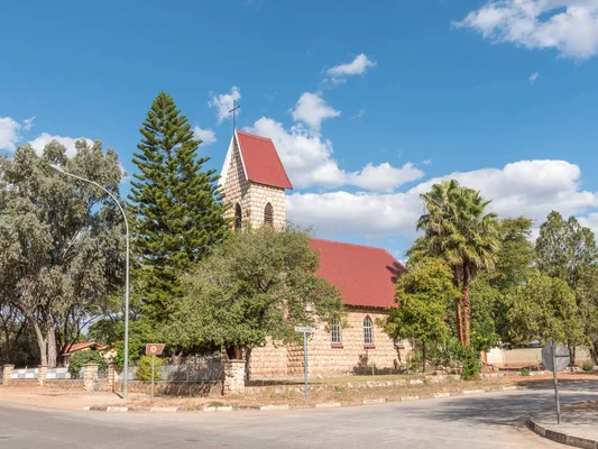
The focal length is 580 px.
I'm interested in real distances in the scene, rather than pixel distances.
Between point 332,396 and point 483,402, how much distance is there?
5.49 meters

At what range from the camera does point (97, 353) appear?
107 feet

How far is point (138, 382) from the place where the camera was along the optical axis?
27.1 m

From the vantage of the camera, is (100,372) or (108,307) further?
(108,307)

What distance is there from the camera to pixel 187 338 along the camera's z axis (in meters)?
22.9

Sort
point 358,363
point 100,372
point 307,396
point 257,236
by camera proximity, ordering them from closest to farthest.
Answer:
point 307,396 → point 257,236 → point 100,372 → point 358,363

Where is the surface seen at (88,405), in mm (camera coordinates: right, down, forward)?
(-7882, 6775, 21806)

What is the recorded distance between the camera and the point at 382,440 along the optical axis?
10.8 meters

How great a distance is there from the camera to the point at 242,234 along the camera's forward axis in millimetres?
27685

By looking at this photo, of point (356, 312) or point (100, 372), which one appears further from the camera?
point (356, 312)

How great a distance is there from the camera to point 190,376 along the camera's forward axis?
963 inches

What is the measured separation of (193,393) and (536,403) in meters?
13.1

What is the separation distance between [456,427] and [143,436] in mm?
6751

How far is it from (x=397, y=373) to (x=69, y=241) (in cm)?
2289

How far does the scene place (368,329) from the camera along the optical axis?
39318 millimetres

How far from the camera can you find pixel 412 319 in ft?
104

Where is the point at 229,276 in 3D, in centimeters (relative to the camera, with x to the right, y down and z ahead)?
(-288, 216, 2403)

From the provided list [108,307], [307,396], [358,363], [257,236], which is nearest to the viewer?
[307,396]

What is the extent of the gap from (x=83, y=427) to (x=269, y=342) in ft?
68.9

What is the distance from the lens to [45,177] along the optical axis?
3507 cm

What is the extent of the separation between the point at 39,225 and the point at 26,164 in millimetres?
4438

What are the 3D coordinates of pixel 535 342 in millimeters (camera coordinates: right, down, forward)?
(22811, 11408, 55327)

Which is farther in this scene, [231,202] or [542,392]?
[231,202]
